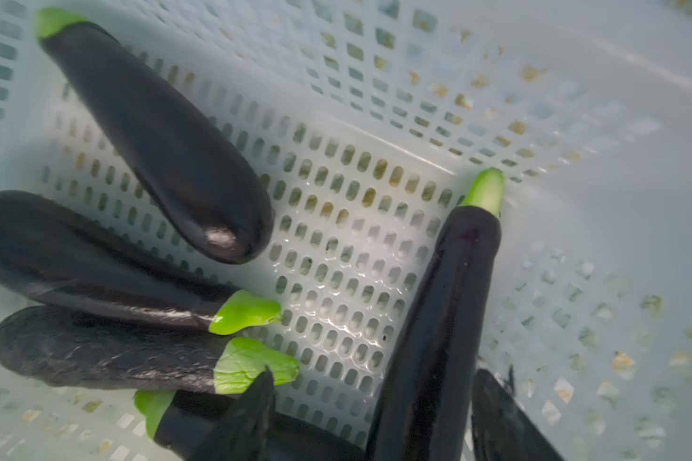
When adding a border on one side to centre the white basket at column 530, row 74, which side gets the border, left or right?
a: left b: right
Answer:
b
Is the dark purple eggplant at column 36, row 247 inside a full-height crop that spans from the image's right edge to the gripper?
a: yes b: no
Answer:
b
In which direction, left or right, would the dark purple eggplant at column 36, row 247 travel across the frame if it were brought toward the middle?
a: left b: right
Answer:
b
